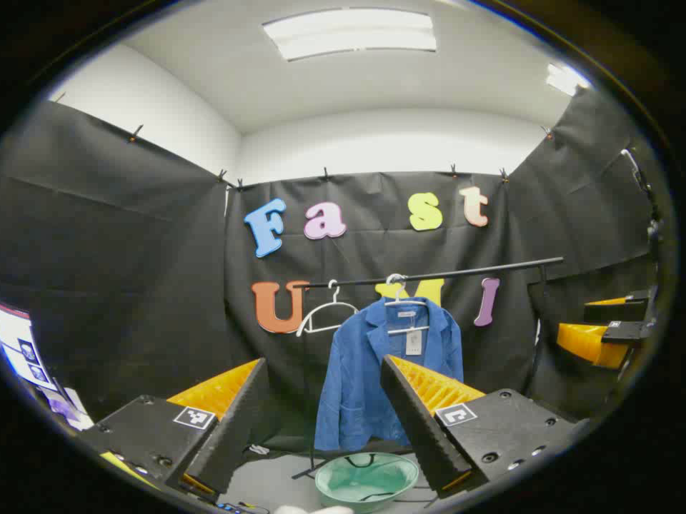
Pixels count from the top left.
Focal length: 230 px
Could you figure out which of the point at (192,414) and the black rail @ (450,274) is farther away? The black rail @ (450,274)
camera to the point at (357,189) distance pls 44.9 inches
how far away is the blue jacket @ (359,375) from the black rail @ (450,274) 14.6 inches
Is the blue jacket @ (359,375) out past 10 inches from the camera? Yep
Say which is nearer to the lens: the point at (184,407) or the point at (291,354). The point at (184,407)
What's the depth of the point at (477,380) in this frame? 33.9 inches
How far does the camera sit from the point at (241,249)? 42.2 inches
